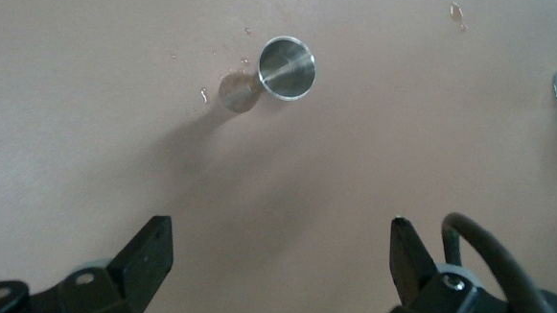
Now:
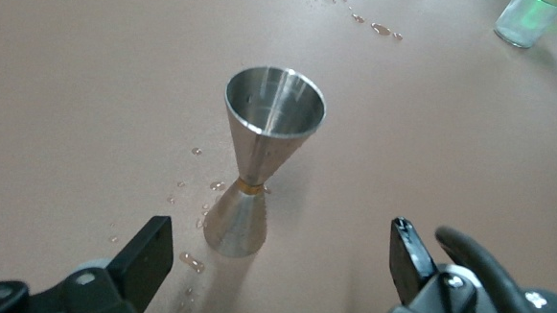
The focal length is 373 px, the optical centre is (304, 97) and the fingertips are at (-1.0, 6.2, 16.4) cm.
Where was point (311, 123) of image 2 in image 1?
[299, 92]
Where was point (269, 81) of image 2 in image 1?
[296, 49]
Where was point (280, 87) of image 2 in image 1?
[301, 59]
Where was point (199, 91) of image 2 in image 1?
out of view
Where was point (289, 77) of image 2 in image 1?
[309, 58]
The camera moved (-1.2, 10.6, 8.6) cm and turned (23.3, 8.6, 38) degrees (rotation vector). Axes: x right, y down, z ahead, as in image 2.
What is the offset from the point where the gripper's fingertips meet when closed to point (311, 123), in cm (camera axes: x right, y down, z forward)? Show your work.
Match in image 1: (299, 92)
Lens distortion: small
Without the rotation = (299, 92) rotated by (-23.3, -8.6, -38) degrees = (293, 265)
Parallax in y = 265 - 123 = 142 px
Pixels from centre = 265 - 97 = 168 px
Depth = (focal length * move down - pixels from centre * move ahead) / parallax = (373 * 10.6 - 168 * 8.6) / 142 = (3953.8 - 1444.8) / 142 = 2509 / 142 = 17.7 cm
Right of the camera = (x - centre x) * depth / focal length = (311 - 304) * 17.7 / 373 = 0.3 cm
Down from the camera = (y - centre y) * depth / focal length = (123 - 97) * 17.7 / 373 = 1.2 cm
From the fingertips = (right, down, depth) - fingertips = (0.3, 1.2, 17.7) - (-1.0, 6.2, 16.4) = (1.3, -5.0, 1.3) cm
Would the fingertips close on that exact spot? no
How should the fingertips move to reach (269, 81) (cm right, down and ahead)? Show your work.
Match in image 1: (296, 49)
Lens distortion: small
Without the rotation = (296, 49) rotated by (-23.3, -8.6, -38) degrees = (263, 228)
Parallax in y = 228 - 81 = 147 px
Pixels from centre = 228 - 97 = 131 px
Depth = (focal length * move down - pixels from centre * move ahead) / parallax = (373 * 10.6 - 131 * 8.6) / 147 = (3953.8 - 1126.6) / 147 = 2827.2 / 147 = 19.2 cm
Right of the camera = (x - centre x) * depth / focal length = (269 - 304) * 19.2 / 373 = -1.8 cm
Down from the camera = (y - centre y) * depth / focal length = (81 - 97) * 19.2 / 373 = -0.8 cm
From the fingertips = (right, down, depth) - fingertips = (-1.8, -0.8, 19.2) - (-1.0, 6.2, 16.4) = (-0.8, -7.0, 2.8) cm
Would the fingertips close on that exact spot? no
